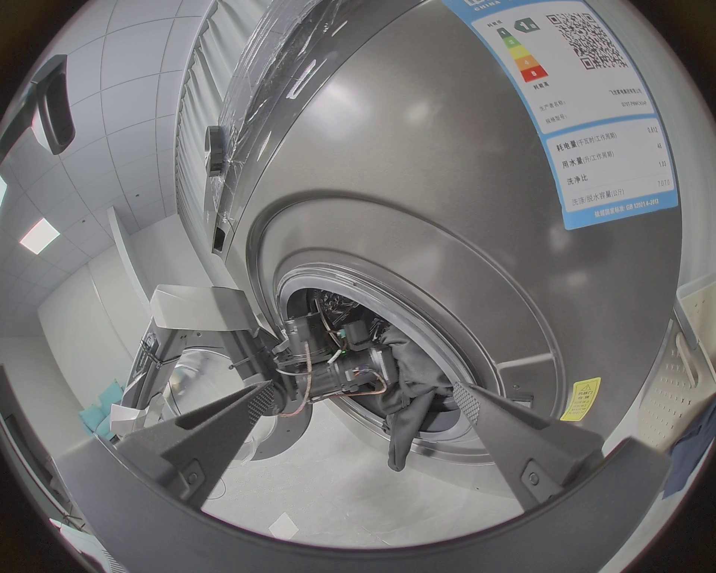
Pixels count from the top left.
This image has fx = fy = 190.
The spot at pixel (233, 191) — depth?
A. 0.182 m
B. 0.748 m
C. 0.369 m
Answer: A
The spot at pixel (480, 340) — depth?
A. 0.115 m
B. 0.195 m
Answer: A
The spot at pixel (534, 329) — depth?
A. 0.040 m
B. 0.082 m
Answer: B
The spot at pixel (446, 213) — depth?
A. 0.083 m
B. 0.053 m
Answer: A
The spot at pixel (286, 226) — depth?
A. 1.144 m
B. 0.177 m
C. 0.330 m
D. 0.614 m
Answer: B
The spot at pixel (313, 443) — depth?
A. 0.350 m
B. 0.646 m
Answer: B
